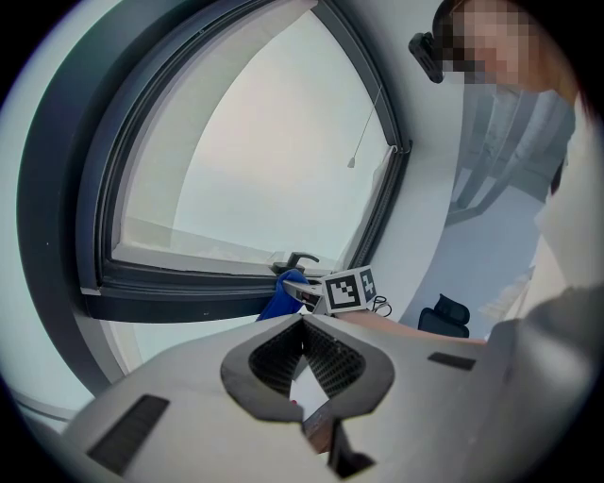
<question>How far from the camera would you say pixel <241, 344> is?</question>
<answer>About 2.5 inches.</answer>
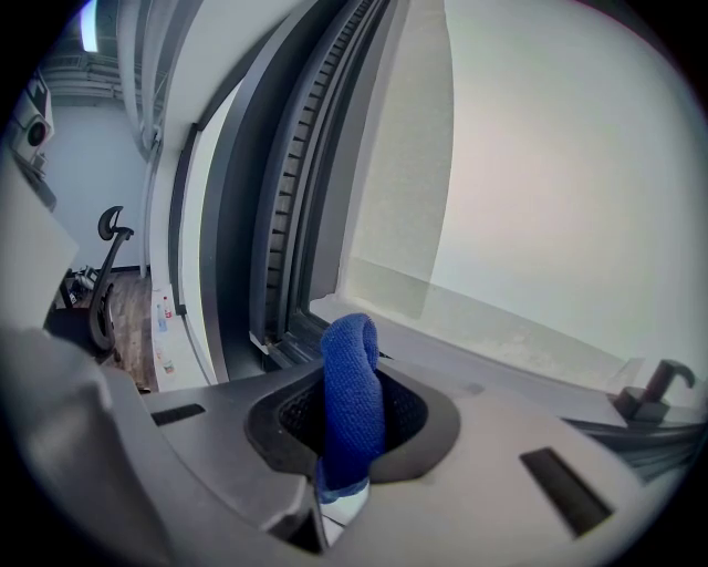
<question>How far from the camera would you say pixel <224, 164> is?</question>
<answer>About 3.9 inches.</answer>
